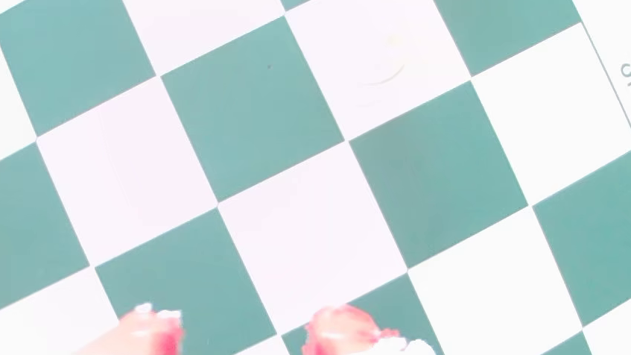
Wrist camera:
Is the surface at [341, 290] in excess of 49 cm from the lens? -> no
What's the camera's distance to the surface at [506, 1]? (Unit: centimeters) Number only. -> 24.6
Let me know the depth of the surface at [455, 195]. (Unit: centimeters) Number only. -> 24.4
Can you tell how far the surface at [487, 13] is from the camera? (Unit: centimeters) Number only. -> 24.6
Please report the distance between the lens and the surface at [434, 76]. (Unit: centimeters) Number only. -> 24.5
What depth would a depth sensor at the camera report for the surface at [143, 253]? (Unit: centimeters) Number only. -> 24.3
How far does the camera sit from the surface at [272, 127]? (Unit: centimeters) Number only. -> 24.4
